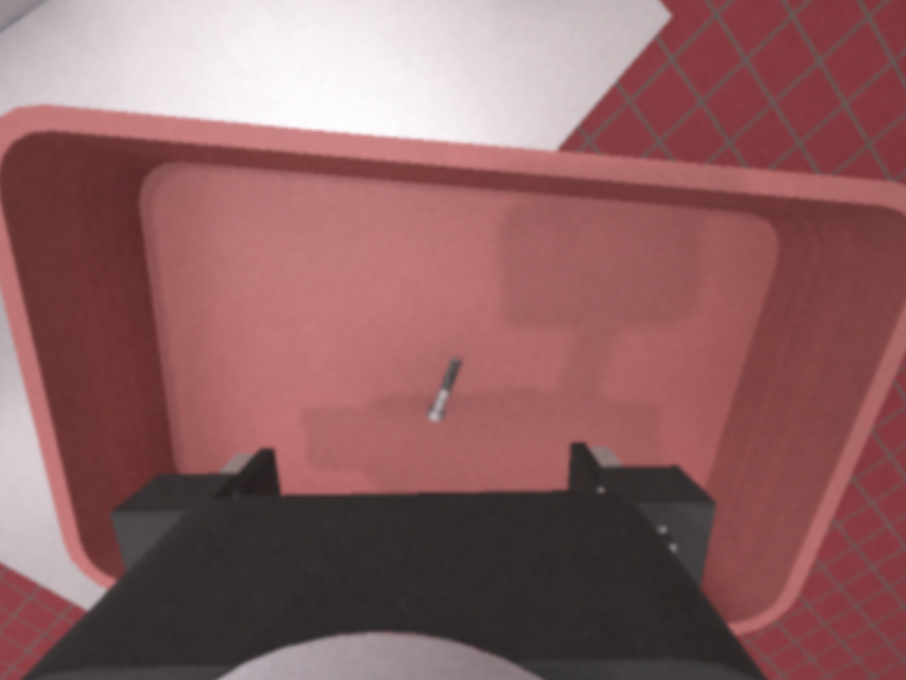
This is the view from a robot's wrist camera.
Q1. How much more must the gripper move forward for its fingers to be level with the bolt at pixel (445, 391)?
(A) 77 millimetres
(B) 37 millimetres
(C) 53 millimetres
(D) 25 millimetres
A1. (C) 53 millimetres

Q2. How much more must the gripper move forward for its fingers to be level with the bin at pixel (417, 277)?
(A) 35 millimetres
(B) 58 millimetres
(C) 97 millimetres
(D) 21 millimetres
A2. (B) 58 millimetres

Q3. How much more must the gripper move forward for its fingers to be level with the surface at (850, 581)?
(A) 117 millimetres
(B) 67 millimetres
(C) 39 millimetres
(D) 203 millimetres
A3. (B) 67 millimetres

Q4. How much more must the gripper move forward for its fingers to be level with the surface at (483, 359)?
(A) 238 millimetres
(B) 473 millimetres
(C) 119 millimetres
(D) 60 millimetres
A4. (D) 60 millimetres

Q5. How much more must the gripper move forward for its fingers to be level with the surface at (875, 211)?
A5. 6 millimetres

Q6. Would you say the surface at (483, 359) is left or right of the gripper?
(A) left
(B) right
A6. (B) right

